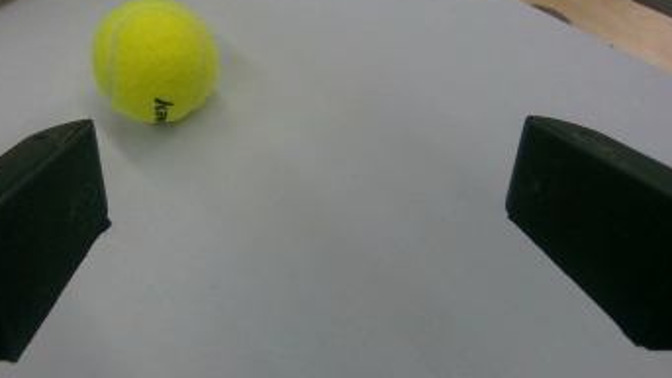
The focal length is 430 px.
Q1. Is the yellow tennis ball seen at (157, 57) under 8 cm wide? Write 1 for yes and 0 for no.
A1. 1

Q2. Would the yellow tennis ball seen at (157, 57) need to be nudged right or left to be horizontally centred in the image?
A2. right

